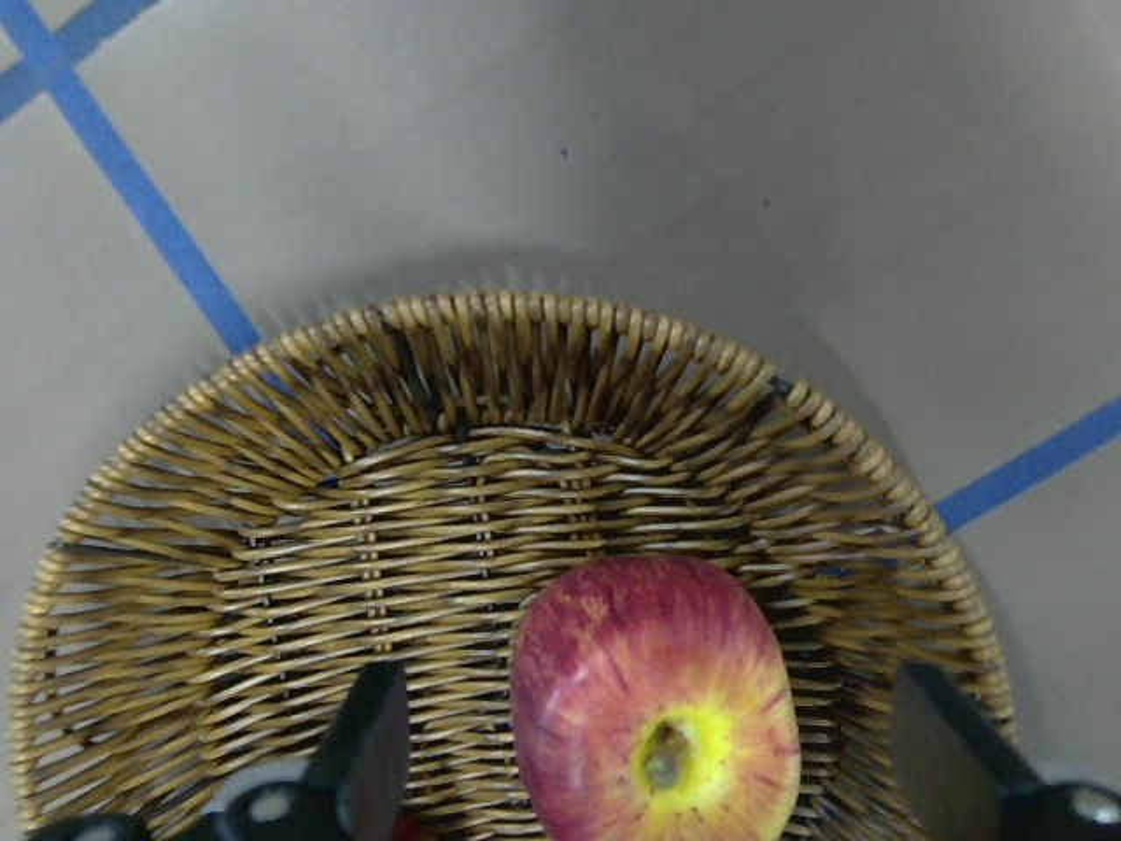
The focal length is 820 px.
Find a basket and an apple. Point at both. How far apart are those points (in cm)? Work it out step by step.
Basket: pixel (526, 377), depth ≈ 21.0 cm
Apple: pixel (652, 701), depth ≈ 18.3 cm
Difference across the image ≈ 8.0 cm
Depth difference = 21.0 - 18.3 = 2.7 cm
Distance = √(difference across the image² + depth difference²) = √(8.0² + 2.7²) = 8.4 cm
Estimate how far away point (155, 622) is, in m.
0.228
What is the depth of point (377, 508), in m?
0.234
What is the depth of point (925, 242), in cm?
22.4
